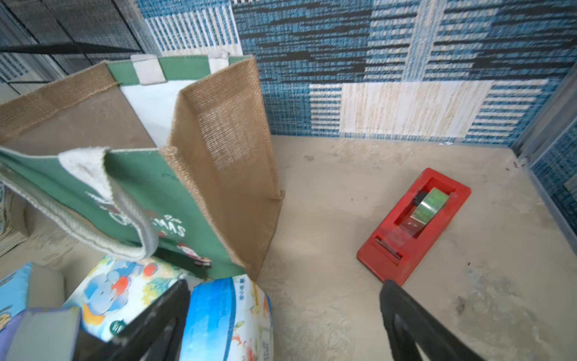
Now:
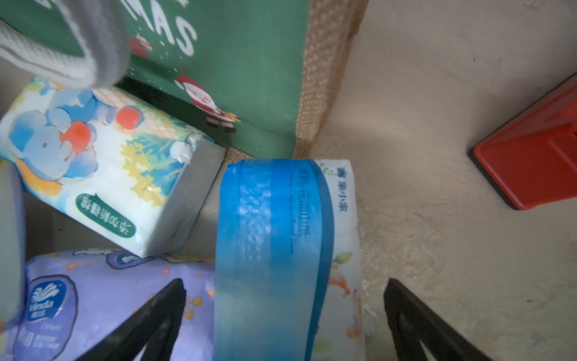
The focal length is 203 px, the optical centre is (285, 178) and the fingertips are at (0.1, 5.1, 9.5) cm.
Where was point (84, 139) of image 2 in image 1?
[124, 286]
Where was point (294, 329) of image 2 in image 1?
out of view
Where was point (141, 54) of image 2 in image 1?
[162, 236]
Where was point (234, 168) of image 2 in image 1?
[196, 287]
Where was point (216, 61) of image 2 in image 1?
[193, 238]
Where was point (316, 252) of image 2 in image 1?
[227, 323]
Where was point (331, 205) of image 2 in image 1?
[235, 297]
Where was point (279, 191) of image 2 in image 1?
[214, 295]
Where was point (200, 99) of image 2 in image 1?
[190, 253]
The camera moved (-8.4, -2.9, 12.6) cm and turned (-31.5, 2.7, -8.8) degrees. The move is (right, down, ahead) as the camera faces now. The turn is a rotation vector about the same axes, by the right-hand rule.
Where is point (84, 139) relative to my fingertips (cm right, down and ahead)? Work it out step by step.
Same point in image 1: (124, 286)
Lens distortion: small, but non-square pixels can throw off triangulation
Depth by eye ≈ 13.7 cm
Right of the camera = (x − centre x) × depth ÷ focal length = (84 − 285) × 13.7 ÷ 203 = -13.6 cm
Down from the camera = (y − centre y) × depth ÷ focal length = (139 − 178) × 13.7 ÷ 203 = -2.6 cm
From the fingertips = (right, down, depth) − fingertips = (-13.6, -2.6, 13.7) − (0.1, 5.1, 9.5) = (-13.7, -7.7, 4.2) cm
Between the fingers? no
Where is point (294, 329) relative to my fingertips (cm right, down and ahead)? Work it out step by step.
Same point in image 1: out of view, so can't triangulate
Depth by eye ≈ 8.1 cm
Right of the camera ≈ 0.4 cm
Down from the camera ≈ 5.6 cm
From the fingertips = (right, down, depth) − fingertips = (0.4, 5.6, 8.1) − (0.1, 5.1, 9.5) = (0.3, 0.5, -1.4) cm
Between the fingers? yes
